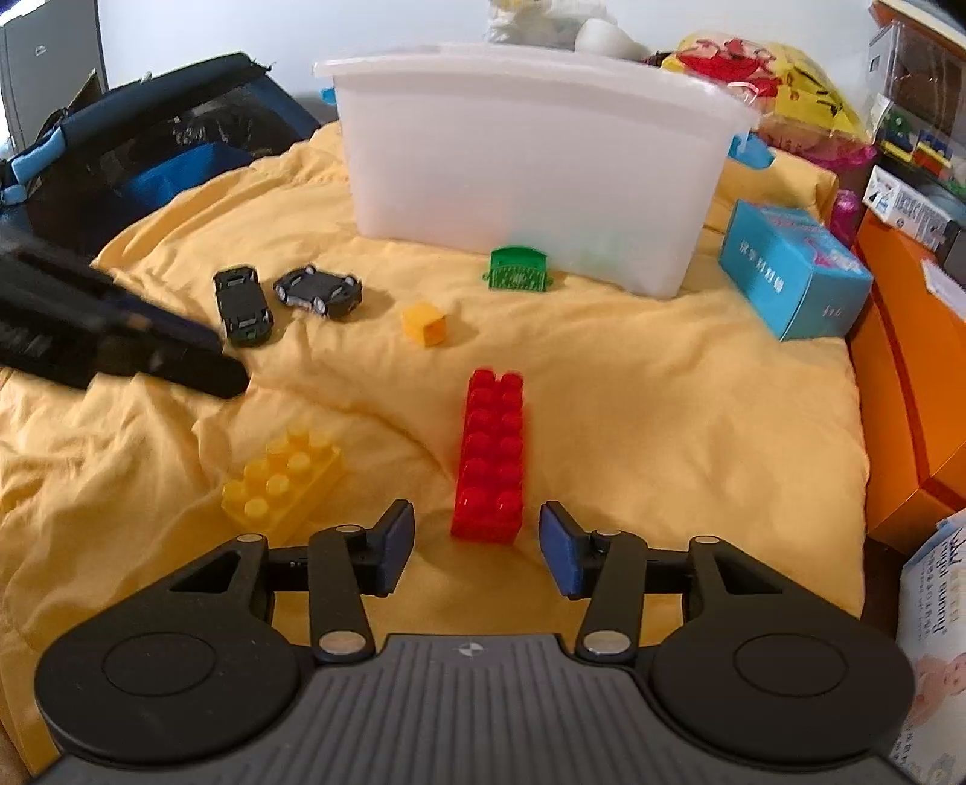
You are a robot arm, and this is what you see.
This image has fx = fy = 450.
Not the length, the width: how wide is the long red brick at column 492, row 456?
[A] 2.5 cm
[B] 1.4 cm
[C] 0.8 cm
A
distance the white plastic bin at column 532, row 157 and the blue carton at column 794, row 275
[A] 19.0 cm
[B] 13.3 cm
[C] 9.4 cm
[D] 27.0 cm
A
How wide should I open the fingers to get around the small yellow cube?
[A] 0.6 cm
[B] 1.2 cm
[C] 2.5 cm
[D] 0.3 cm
C
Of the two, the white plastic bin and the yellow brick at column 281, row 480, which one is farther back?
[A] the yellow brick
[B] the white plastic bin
B
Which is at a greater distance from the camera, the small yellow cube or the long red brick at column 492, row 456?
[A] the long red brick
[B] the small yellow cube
B
